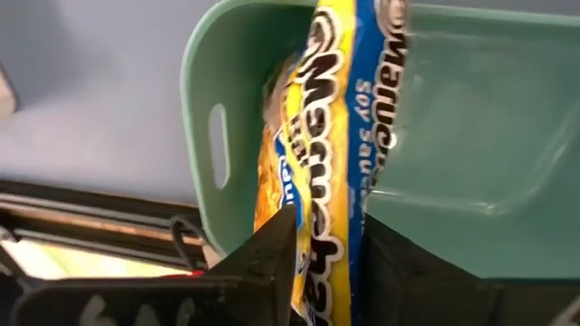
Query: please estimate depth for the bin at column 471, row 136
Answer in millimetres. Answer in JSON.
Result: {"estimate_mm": 175}
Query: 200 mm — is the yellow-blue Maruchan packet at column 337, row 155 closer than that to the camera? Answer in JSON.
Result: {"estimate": true}
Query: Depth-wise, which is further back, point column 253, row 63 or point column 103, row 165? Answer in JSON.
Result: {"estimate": "point column 103, row 165"}
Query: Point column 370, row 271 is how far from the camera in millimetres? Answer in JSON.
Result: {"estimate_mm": 76}
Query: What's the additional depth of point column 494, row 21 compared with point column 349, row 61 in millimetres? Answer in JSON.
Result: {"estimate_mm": 65}
